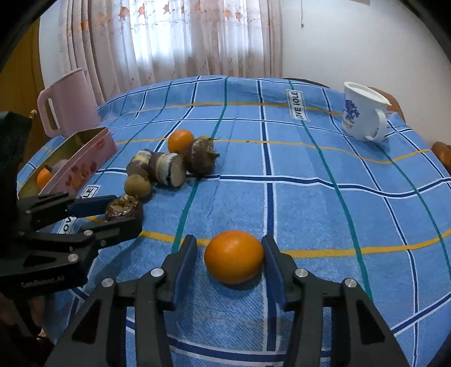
- Would the lone orange go between two walls 0.57 in apart?
- No.
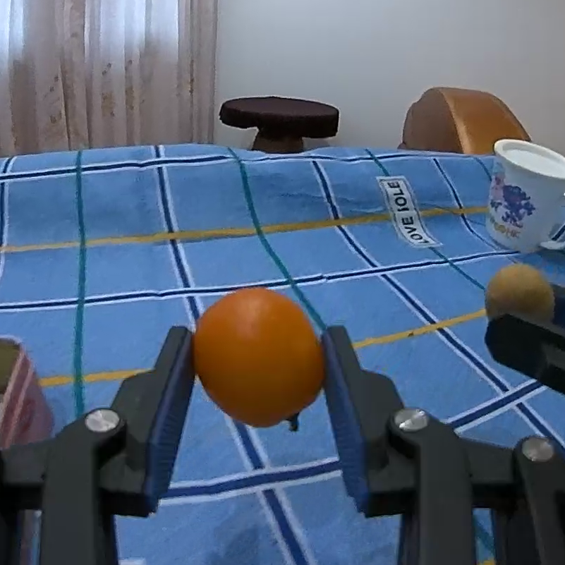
- Would the orange go between two walls 0.67 in apart?
- No.
